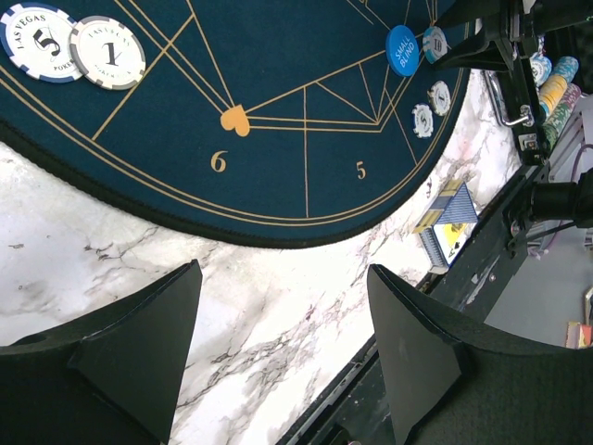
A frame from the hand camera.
Prompt: In the left-right direction, how far is the poker chip at 107,53 from the fingers, in mm?
Response: left by 103

Prompt: Robot, how far are your fingertips from the blue-edged chip at 402,48, in mm?
Response: 322

Prompt: How far forward along the approach axis does the poker chip at 107,53 sit relative to the gripper's fingertips, in mm?
Response: 128

